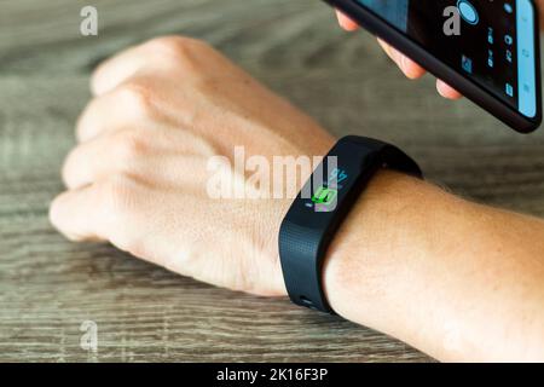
The black wristband appears at a camera distance of 18.8 inches.
Pixel (191, 247) is at a depth of 19.7 inches.
The range from the camera to pixel (85, 229) is 20.5 inches.
Pixel (25, 115) lies at roughly 23.2 inches from the camera.
The camera sees pixel (414, 184) at a depth of 19.7 inches.
